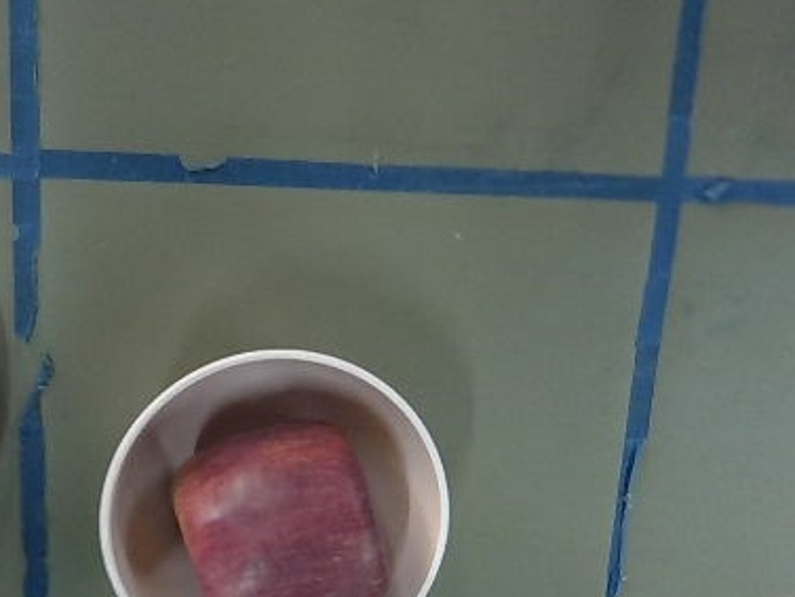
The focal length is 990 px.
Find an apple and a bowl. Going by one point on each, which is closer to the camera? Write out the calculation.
Apple: pixel (273, 511), depth ≈ 31.7 cm
Bowl: pixel (273, 384), depth ≈ 36.2 cm
Compare the depths: 31.7 < 36.2
Answer: apple
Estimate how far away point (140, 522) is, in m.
0.348
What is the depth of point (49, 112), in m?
0.341
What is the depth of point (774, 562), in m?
0.425
